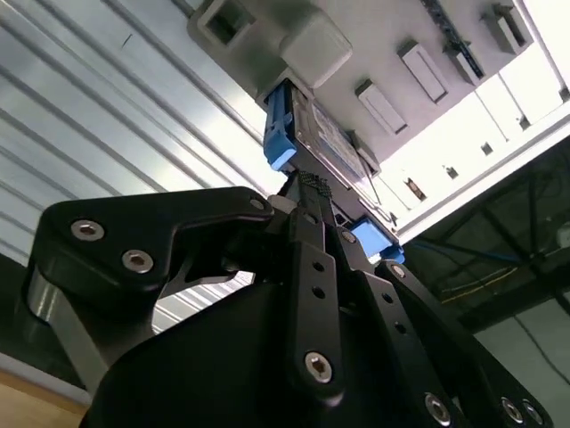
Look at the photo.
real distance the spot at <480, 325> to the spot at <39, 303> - 1.972 meters
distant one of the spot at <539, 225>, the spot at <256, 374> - The spot at <539, 225>
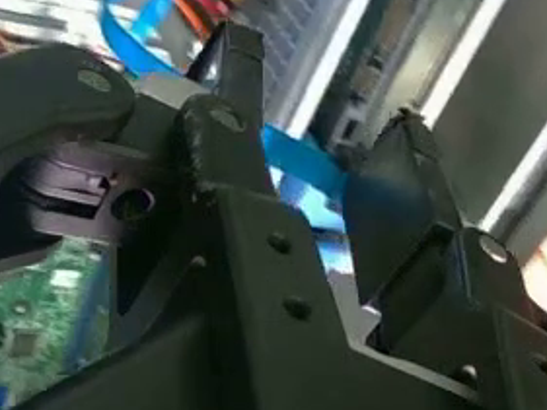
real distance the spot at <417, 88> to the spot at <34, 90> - 0.160 meters
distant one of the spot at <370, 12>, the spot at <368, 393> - The spot at <370, 12>
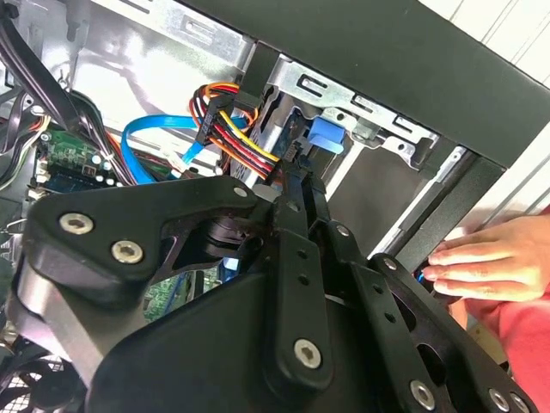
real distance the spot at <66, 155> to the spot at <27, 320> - 0.267 meters
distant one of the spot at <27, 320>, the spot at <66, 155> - The spot at <66, 155>
